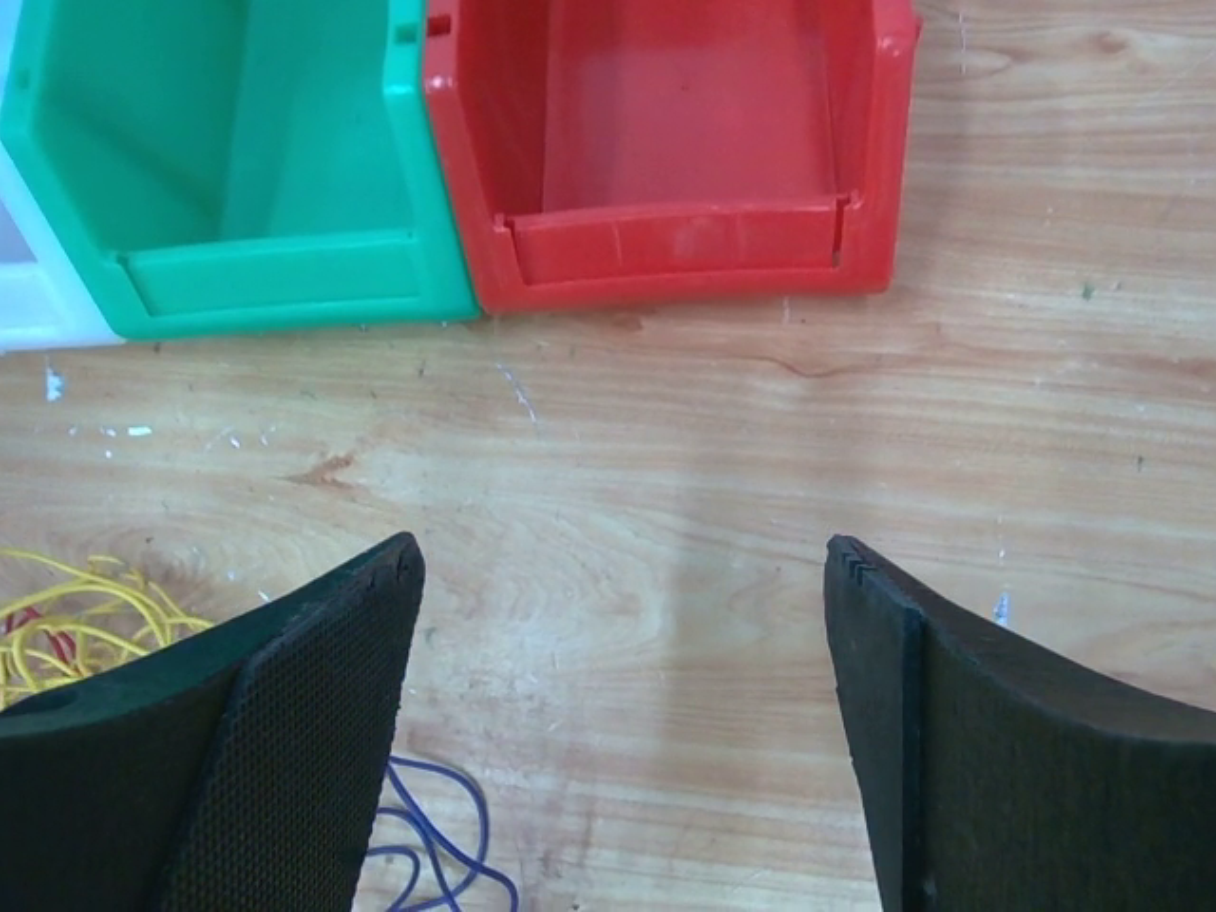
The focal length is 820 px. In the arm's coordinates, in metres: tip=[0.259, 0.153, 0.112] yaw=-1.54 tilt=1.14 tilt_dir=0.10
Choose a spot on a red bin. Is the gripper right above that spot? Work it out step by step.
Red bin: pixel (673, 132)
Going straight down, the gripper lands at: (688, 604)
Gap right in the picture ≈ -0.003 m
Gap up in the picture ≈ 0.159 m
Picture right, in the arm's axes = (cos(yaw), sin(yaw)) = (cos(-1.54), sin(-1.54)) = (0.031, -1.000)
Picture up, in the arm's axes = (-sin(yaw), cos(yaw)) = (1.000, 0.031)
Move = gap right × picture right + gap up × picture up = -0.003 × (0.031, -1.000) + 0.159 × (1.000, 0.031) = (0.159, 0.008) m
New position = tip + move = (0.259, 0.153) + (0.159, 0.008) = (0.418, 0.161) m
Length of the move = √(0.159² + 0.008²) = 0.159 m
Lined up (within 0.02 m)? 0.159 ≥ 0.02, so no
